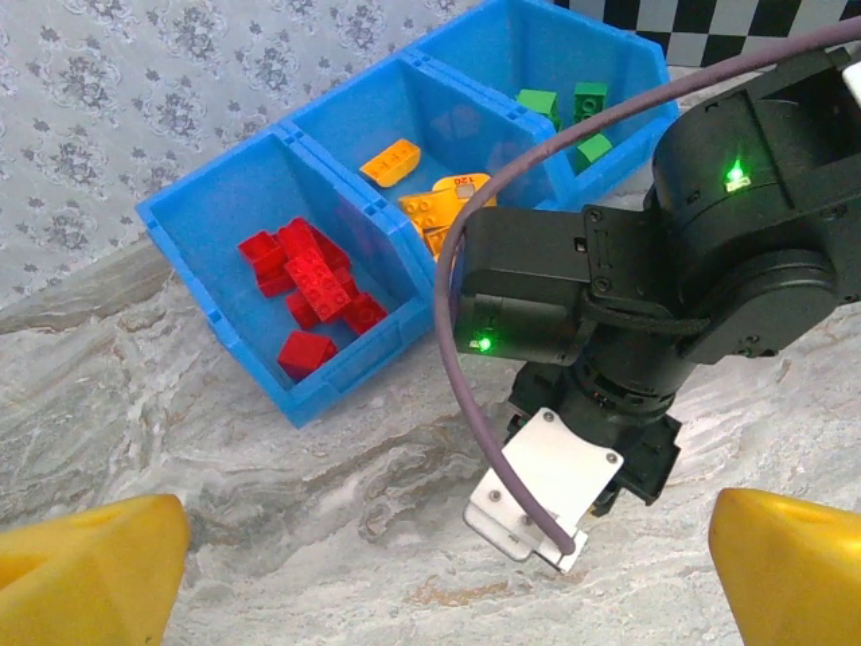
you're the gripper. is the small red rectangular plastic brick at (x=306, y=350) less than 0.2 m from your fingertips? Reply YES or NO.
NO.
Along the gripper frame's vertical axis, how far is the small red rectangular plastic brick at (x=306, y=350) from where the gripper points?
0.142 m down.
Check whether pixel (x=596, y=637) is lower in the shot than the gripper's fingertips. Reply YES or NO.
YES.
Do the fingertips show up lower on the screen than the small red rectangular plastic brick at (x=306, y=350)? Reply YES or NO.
YES.
